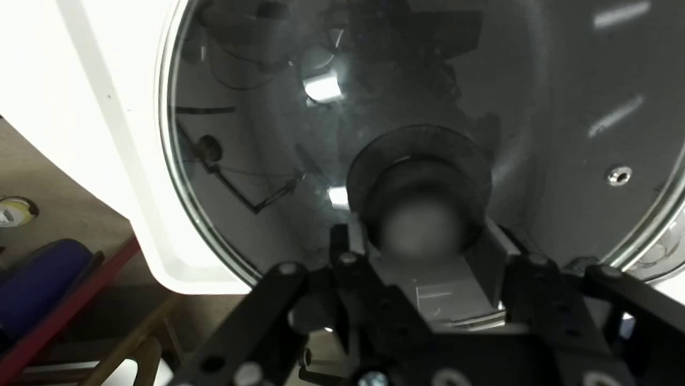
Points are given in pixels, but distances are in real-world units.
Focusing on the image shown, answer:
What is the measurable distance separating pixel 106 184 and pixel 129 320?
62.17 inches

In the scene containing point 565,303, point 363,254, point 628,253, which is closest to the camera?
point 565,303

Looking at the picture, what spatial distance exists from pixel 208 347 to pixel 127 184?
0.296 m

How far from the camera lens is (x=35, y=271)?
52.99 inches

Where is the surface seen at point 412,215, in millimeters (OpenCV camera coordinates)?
(26, 8, 147)

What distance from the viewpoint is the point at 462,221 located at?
0.149m

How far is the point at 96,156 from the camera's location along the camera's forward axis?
0.352 m

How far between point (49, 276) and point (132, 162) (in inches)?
53.21

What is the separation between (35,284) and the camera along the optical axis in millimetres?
1309

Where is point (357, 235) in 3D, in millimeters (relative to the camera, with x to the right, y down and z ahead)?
(5, 15, 145)

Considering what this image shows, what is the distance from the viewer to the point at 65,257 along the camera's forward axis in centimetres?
143.6

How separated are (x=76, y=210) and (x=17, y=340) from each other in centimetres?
45.1

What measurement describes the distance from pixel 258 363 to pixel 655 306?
103mm

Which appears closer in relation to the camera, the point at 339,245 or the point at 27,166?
the point at 339,245

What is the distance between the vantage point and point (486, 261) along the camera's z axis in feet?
0.487

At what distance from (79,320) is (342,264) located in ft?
6.546

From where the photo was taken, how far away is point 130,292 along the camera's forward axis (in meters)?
1.588

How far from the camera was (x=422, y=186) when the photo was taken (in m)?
0.148

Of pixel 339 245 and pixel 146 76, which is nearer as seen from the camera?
pixel 339 245

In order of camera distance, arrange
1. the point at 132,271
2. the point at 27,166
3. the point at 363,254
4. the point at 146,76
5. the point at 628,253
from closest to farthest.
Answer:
the point at 363,254, the point at 628,253, the point at 146,76, the point at 27,166, the point at 132,271

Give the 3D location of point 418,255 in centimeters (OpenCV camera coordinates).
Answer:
(2.9, 2.3, 15.0)

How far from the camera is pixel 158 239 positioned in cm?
36.9

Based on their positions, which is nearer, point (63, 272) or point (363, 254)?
point (363, 254)
